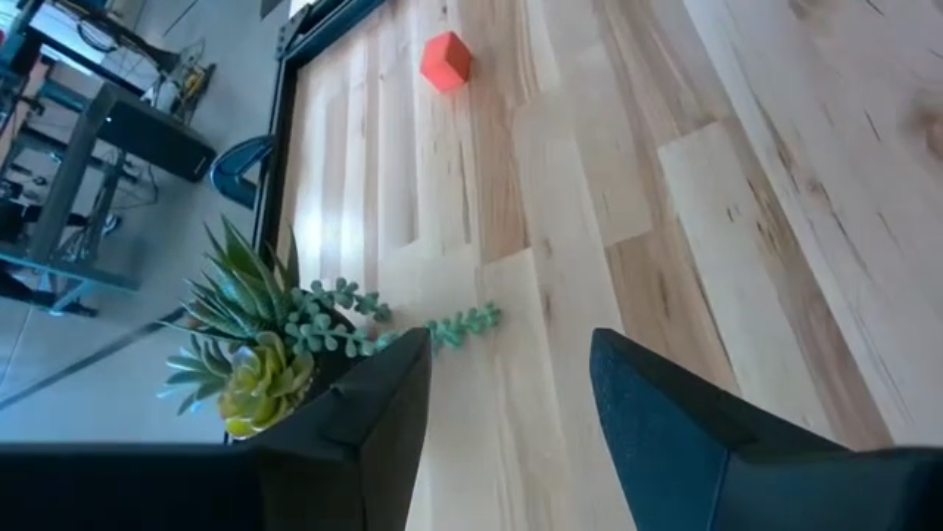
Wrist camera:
Question: Please estimate how far the plant at 280,323 lies from the cube at 447,56. Tell me briefly.
Answer: I'd say 24.6 cm.

Question: narrower than 2.3 cm, the cube? (yes/no)
Answer: No

Question: which one is more distant the plant at 280,323 or the cube
Tell me briefly.
Answer: The cube, I'd say.

